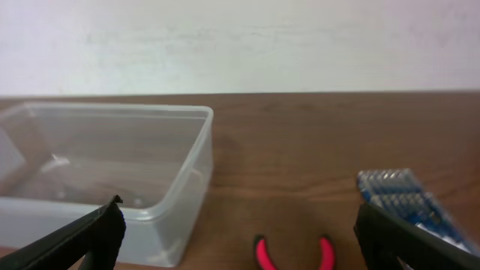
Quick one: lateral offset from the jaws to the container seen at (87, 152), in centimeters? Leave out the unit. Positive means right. -24.9
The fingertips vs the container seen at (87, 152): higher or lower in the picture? lower
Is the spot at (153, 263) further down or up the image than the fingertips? down
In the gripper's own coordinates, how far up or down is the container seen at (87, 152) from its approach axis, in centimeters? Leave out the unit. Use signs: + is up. -12.1
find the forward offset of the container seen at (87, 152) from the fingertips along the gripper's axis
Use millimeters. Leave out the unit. 274
